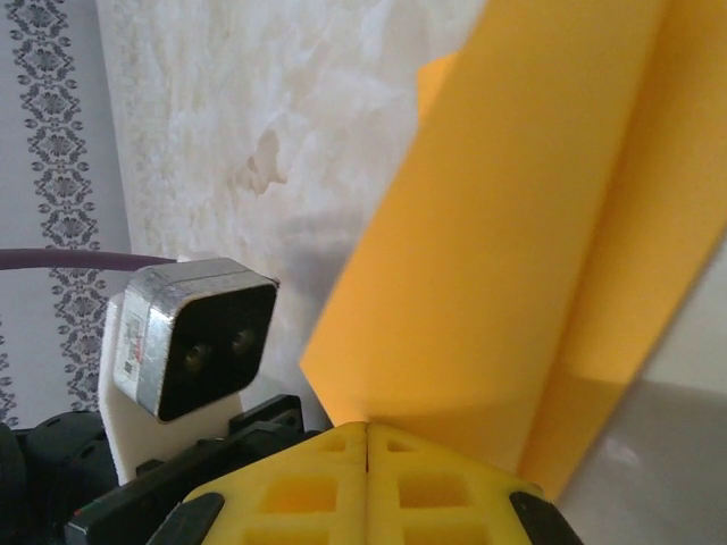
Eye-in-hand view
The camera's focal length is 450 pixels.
- Guess how far the point at (548, 215) is from the lens. [centimetres] A rough figure will do. Return JSON.
- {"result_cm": 8}
- What's the distance from my viewpoint to the point at (708, 47)? [centimetres] A rough figure will do. Return JSON.
- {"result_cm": 7}
- Work out how far the point at (57, 365) is from the camera's viewpoint. [centimetres] A rough figure will do. Return JSON.
- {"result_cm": 65}
- Quick one: the point at (529, 419) nearer the lens than the point at (35, 333)? Return JSON.
- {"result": true}
- Range to the point at (358, 410)? [centimetres] A rough figure will do. Return JSON.
- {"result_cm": 10}
- In this picture, how far from the camera is the point at (561, 425)? [centimetres] A rough figure will do. Return JSON.
- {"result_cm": 9}
- Checking: how far is the point at (548, 215) from the point at (57, 365)? [centimetres] A rough figure will do. Return JSON.
- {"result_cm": 76}
